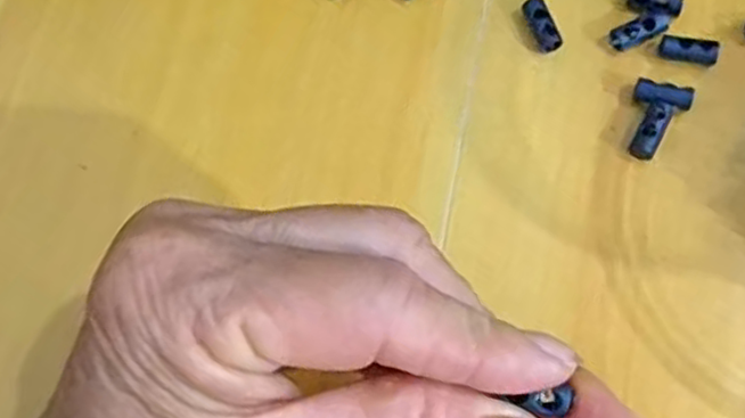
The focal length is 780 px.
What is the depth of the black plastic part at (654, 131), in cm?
24.5
